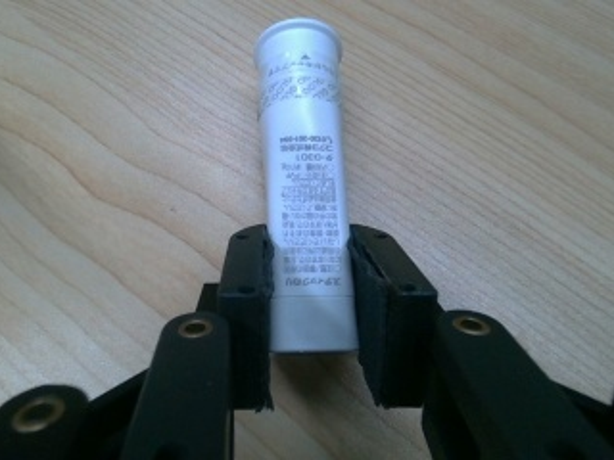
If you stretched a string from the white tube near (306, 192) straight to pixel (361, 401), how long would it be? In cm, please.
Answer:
5.5 cm
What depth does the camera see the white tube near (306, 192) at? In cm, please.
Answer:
8.5 cm
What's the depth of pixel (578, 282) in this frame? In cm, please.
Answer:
12.0 cm
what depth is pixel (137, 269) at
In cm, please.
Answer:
11.1 cm
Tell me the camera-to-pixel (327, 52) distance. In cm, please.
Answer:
11.4 cm
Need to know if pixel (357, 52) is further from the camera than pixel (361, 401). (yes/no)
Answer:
yes
